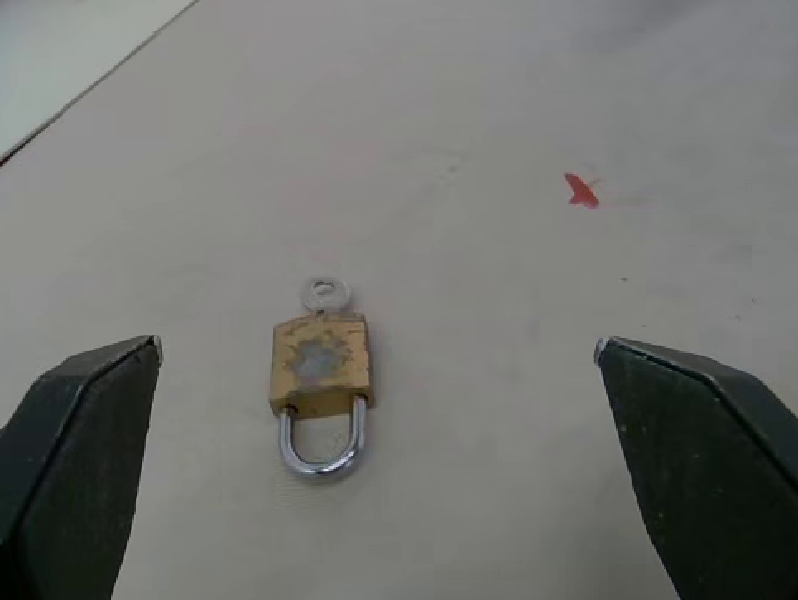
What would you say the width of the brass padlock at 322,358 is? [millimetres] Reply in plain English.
The brass padlock at 322,358 is approximately 23 millimetres in width.

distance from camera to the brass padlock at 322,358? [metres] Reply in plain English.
From where the picture was taken, the brass padlock at 322,358 is about 0.148 metres away.

